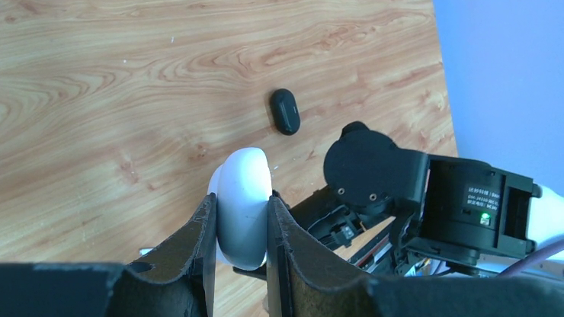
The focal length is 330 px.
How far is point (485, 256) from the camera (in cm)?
26.3
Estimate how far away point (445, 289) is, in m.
0.03
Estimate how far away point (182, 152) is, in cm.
39.4
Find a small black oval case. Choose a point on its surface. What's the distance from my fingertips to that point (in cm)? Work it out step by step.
Where the fingertips would meet: pixel (243, 202), depth ≈ 14.9 cm
Small black oval case: pixel (282, 99), depth ≈ 45.6 cm
Forward = object depth − fingertip depth = 45.6 − 14.9 = 30.7 cm
Right of the fingertips ≈ 5.1 cm
Down from the fingertips ≈ -10.7 cm
Total distance = √(forward² + right² + down²) = √(30.7² + 5.1² + (-10.7)²) = 32.9 cm
